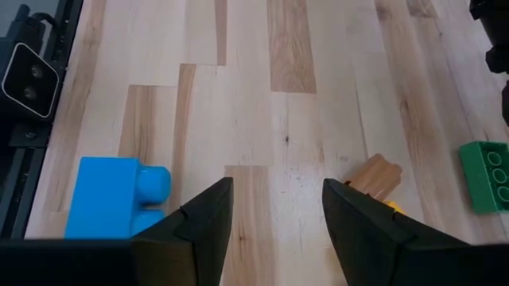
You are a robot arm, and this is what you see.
<question>Should the TCP slide left or right to align with the brown block at (375, 179)?</question>
<answer>Right.</answer>
<question>Along the approach axis only, how far from the fingertips to the chunky blue plastic block at (121, 185)?</question>
<answer>About 5.7 cm.</answer>
<question>How far should you strafe to line up with the chunky blue plastic block at (121, 185)?</question>
<answer>Left by 10.1 cm.</answer>
<question>The brown block at (375, 179) — how far ahead of the fingertips along the approach axis?</question>
<answer>About 8.5 cm.</answer>
